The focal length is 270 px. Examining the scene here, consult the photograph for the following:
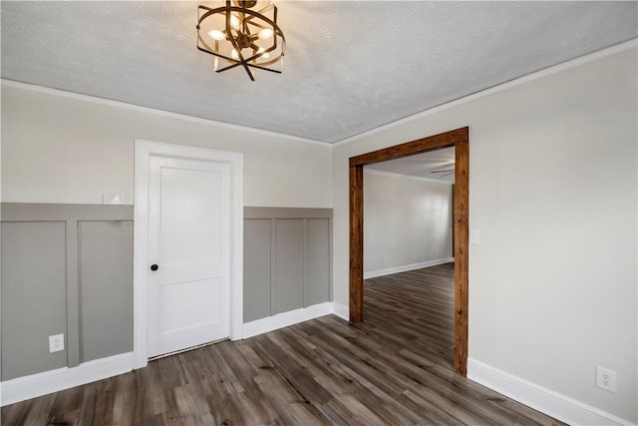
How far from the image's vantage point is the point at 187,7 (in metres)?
1.41

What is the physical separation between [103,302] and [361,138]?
10.6ft

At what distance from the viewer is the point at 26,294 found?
217 cm

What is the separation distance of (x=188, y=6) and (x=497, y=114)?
7.59 feet

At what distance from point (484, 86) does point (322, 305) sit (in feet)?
10.4

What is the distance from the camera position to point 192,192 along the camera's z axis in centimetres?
297

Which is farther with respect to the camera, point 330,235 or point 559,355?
point 330,235

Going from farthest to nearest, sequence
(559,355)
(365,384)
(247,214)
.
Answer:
(247,214) → (365,384) → (559,355)

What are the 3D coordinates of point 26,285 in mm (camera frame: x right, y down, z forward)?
(-2309, 574, 2170)

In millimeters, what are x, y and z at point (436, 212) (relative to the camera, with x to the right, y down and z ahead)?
(3352, -29, 7867)

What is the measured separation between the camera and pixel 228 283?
3205 mm

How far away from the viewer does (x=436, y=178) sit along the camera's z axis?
7.59 m

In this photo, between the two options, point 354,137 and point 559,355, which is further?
point 354,137

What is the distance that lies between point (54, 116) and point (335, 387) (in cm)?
325

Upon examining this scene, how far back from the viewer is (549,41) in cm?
167

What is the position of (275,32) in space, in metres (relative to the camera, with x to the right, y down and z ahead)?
(-0.20, -0.84, 1.29)

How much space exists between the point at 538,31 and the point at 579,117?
2.29ft

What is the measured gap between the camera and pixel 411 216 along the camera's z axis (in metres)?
7.14

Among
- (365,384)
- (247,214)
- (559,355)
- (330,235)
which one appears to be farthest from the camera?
(330,235)

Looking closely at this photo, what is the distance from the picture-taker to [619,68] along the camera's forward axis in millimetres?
1713

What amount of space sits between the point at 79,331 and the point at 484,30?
3708 mm

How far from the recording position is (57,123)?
229 cm
